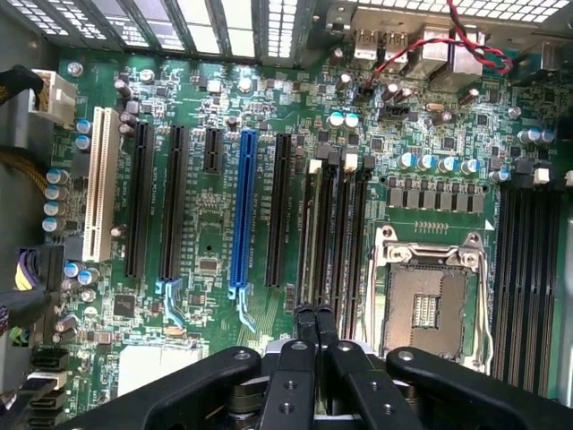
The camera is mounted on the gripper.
closer: the point at column 233, row 362 or the point at column 265, row 144 = The point at column 233, row 362.
the empty processor socket located at column 427, row 300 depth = 8.6 inches.
measured distance the point at column 536, row 360 to the empty processor socket located at column 427, row 300 = 3.2 inches.
camera depth of the point at column 204, row 339 = 8.4 inches.
the point at column 295, row 372 distance from lens = 3.6 inches.
